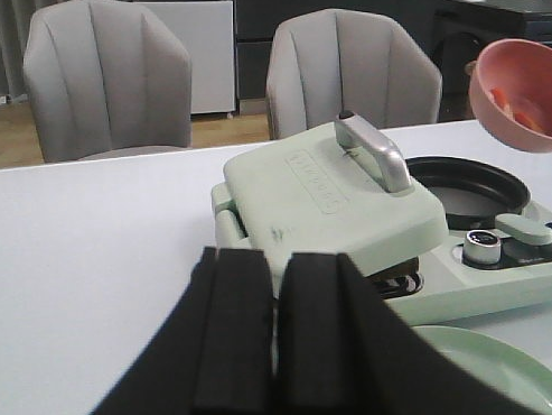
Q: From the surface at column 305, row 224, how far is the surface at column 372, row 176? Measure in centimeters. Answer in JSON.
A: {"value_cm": 8.8}
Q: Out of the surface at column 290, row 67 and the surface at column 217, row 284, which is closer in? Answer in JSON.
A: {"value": "surface at column 217, row 284"}
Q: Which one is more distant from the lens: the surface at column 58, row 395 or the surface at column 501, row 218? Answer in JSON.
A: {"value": "surface at column 501, row 218"}
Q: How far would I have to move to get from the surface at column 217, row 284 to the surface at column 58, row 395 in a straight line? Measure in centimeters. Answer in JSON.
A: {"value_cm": 42.9}
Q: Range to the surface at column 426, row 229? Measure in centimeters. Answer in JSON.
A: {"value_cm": 46.2}
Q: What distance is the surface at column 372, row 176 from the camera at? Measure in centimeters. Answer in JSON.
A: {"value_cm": 53.1}
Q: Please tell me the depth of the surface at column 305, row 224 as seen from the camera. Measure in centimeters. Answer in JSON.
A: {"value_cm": 49.6}
